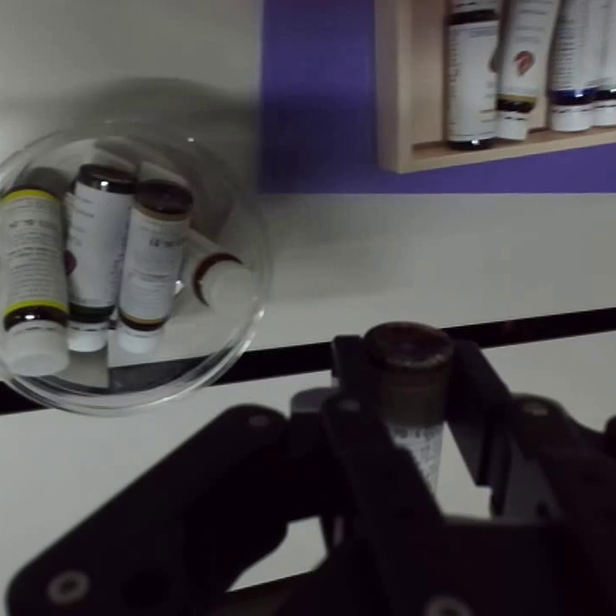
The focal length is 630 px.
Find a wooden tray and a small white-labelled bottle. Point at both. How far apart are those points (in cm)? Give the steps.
Wooden tray: at (418, 121), depth ≈ 32.9 cm
Small white-labelled bottle: at (160, 210), depth ≈ 24.2 cm
Difference across the image ≈ 13.2 cm
Depth difference = 32.9 − 24.2 = 8.7 cm
Distance = √(difference across the image² + depth difference²) = √(13.2² + 8.7²) = 15.8 cm
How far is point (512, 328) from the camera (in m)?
0.424
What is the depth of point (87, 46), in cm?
27.3
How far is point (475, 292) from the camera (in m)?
0.394
